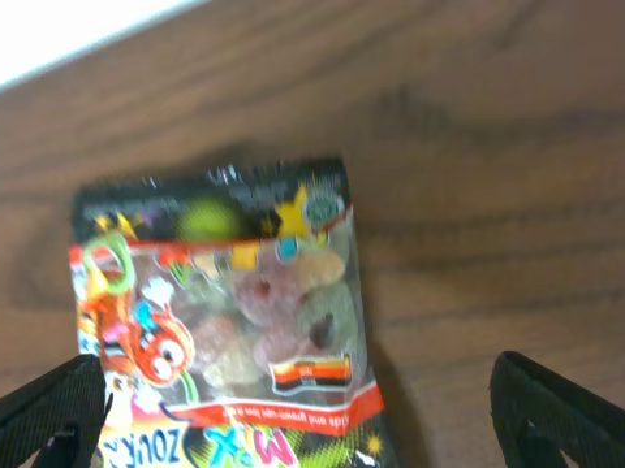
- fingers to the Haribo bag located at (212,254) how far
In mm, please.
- Something like 59 mm.
